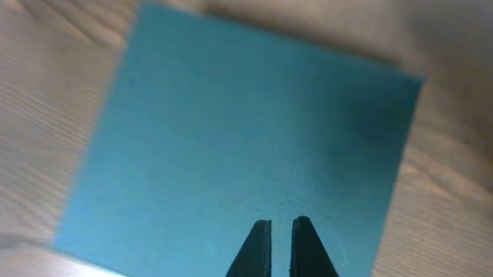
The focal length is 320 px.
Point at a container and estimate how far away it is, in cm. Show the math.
Position in the image: (252, 132)
Endpoints: (99, 128), (387, 211)
Size in pixels = sqrt((387 - 99)^2 + (211 - 128)^2) = 300 px
True size ≈ 19.8 cm
Depth = focal length * true size / size in pixels = 320 * 19.8 / 300 = 21.1 cm
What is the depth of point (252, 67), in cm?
21.3
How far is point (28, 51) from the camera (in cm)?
30.9
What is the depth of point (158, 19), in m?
0.219
